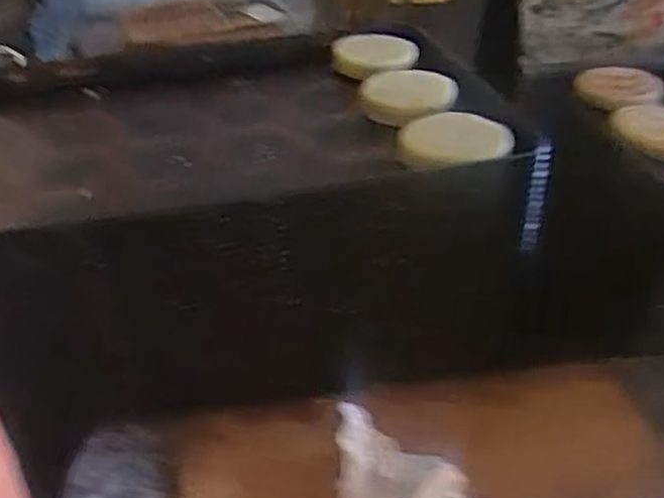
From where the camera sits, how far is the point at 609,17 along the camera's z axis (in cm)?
111.2

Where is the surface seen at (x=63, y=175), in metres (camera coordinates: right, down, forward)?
(-0.271, -0.074, 0.697)

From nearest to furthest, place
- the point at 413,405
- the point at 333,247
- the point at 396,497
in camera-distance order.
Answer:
the point at 396,497, the point at 333,247, the point at 413,405

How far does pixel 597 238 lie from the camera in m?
0.749

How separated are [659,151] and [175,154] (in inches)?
20.89

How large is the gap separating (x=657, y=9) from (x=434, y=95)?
21.61 inches

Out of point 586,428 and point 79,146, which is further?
point 79,146

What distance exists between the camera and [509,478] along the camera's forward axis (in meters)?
0.633

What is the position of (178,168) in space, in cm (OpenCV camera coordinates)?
(-15.2, -7.9, 68.9)

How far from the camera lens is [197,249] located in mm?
582

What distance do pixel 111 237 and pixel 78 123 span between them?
0.280m

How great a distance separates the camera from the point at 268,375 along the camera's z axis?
0.674 meters

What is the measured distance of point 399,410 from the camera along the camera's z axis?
681 mm

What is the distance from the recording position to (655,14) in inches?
42.70

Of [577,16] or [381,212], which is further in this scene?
[577,16]

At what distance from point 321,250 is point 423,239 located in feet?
0.327

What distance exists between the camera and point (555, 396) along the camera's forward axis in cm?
69.0

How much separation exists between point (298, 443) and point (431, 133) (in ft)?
1.065

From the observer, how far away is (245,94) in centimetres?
81.4

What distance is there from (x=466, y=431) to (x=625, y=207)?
290 millimetres

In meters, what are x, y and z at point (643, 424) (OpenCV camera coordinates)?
(0.293, 0.166, 0.662)

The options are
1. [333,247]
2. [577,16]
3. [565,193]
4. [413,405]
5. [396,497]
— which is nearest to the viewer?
[396,497]
